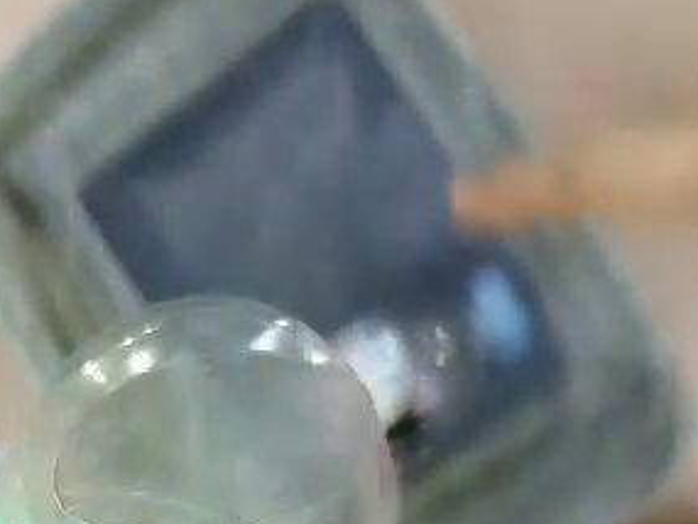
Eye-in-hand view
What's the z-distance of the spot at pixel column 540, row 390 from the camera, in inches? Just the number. 15.8
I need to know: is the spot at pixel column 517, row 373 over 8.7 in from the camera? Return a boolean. true
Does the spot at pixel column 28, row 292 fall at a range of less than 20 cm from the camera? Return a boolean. false
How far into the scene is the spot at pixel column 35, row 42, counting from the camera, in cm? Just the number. 35.6
